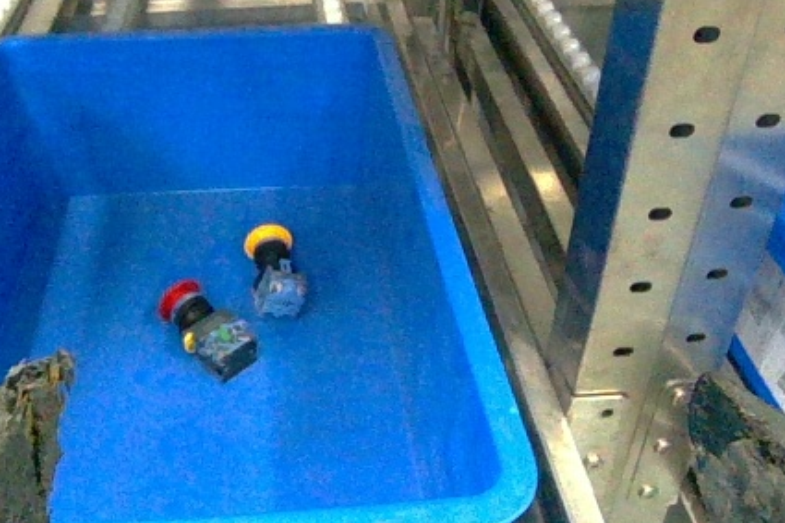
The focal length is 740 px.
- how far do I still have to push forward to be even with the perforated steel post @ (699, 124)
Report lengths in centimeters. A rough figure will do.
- about 24cm
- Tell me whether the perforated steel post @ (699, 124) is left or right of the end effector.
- right
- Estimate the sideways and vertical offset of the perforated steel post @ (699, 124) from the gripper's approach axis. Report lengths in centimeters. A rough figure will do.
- 17cm right; 6cm down
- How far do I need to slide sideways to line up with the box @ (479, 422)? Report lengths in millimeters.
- 68mm right
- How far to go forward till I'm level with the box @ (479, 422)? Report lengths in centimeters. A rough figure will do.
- about 17cm
